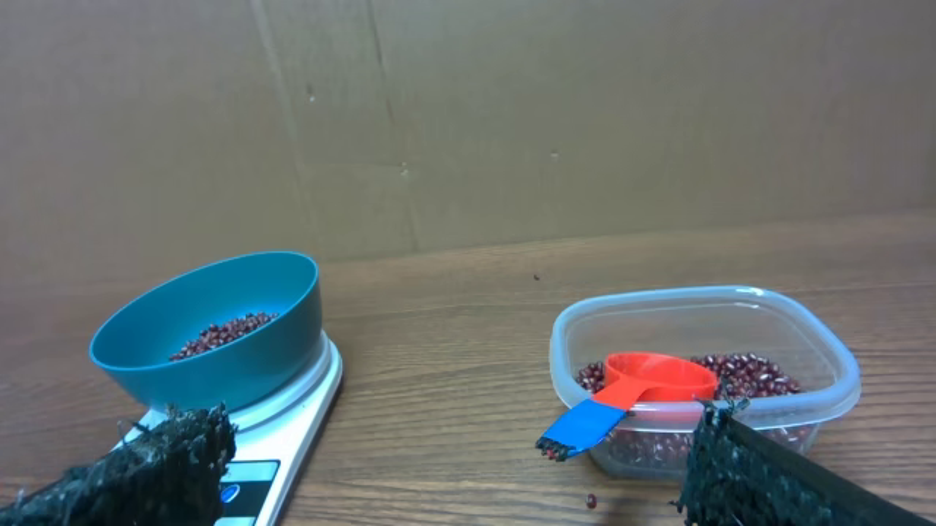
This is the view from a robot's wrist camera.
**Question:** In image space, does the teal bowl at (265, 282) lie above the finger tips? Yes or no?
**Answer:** Yes.

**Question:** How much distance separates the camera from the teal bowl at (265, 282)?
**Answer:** Approximately 44.5 cm.

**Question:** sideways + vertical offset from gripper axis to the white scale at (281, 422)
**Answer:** Move the gripper 13.6 cm to the left and 18.2 cm down.

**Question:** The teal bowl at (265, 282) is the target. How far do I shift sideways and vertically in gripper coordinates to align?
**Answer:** The in-plane displacement from the gripper axis to the teal bowl at (265, 282) amounts to 18.9 cm to the left and 13.2 cm down.

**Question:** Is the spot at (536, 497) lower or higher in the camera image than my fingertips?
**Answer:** In the camera image, the spot at (536, 497) appears lower than the fingertips.

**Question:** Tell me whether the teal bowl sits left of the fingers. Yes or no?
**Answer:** Yes.

